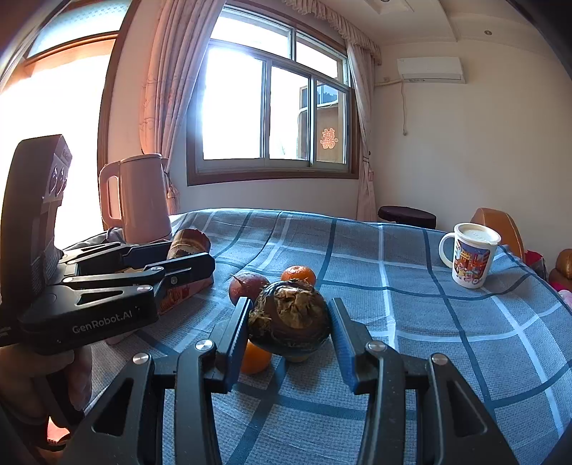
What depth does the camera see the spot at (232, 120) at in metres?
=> Along the camera's viewing axis, the spot at (232, 120) is 1.33 metres out.
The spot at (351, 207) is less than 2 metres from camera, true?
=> no
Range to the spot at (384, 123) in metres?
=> The camera is separated from the spot at (384, 123) by 2.14 metres.
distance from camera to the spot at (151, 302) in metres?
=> By my estimate, the spot at (151, 302) is 0.09 metres from the camera.
